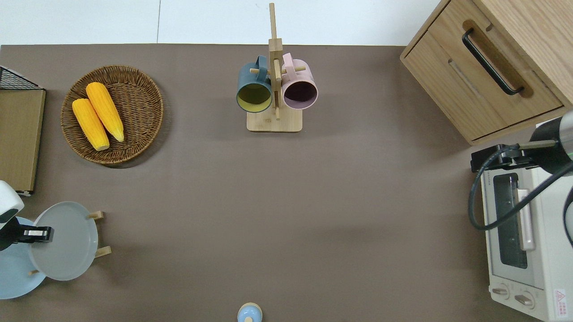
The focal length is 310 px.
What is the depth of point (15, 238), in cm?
57.5
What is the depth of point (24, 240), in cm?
61.8
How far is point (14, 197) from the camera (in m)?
0.53
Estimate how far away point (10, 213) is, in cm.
52.6
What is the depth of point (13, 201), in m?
0.53
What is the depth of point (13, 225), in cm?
57.0
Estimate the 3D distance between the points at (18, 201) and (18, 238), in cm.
10.9
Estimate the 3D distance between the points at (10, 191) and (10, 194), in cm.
0.8
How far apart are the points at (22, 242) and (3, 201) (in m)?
0.14
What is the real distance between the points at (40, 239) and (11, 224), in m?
0.07
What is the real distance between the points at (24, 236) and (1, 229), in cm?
5.7
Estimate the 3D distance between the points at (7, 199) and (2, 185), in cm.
3.1
